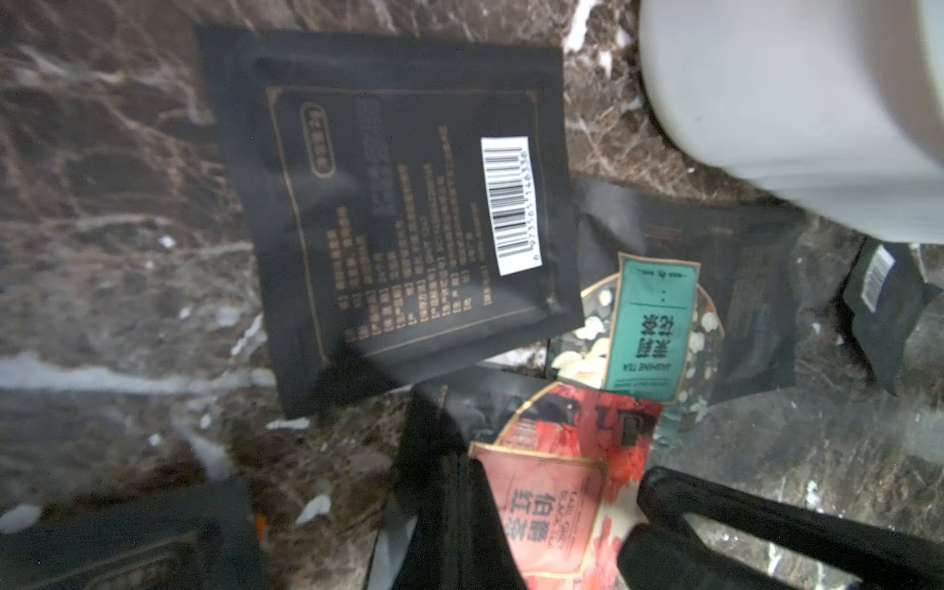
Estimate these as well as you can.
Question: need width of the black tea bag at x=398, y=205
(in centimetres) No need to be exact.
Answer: Best guess: 9 cm.

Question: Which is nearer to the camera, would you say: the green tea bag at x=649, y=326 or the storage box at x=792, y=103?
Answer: The storage box is closest.

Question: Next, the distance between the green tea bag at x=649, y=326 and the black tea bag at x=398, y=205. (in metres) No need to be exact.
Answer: Around 0.09 m.

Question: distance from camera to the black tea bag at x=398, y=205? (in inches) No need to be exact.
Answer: Around 3 in.

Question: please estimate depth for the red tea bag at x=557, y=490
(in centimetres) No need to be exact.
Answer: The red tea bag at x=557, y=490 sits about 10 cm away.

